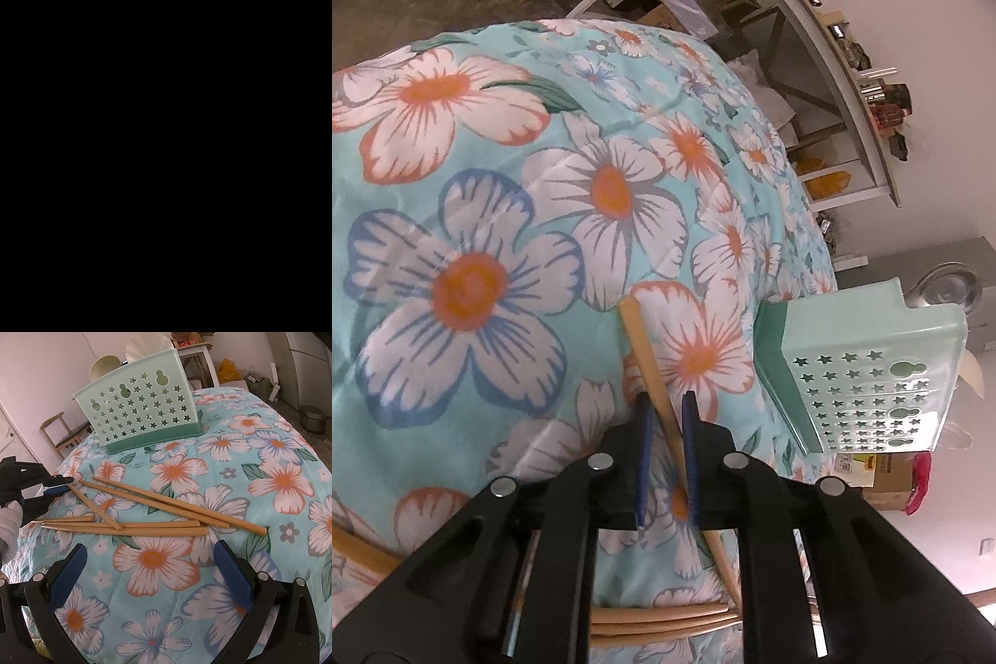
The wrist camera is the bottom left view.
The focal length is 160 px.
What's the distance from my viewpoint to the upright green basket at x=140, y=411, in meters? 0.215 meters
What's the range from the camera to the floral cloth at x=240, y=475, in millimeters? 144 millimeters
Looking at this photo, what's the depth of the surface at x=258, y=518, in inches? 4.3 inches
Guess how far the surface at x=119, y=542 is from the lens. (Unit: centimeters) 13.5 centimeters
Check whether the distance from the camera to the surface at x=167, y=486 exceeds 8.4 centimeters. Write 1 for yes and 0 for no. 1
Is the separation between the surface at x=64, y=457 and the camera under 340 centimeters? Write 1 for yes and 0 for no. 1
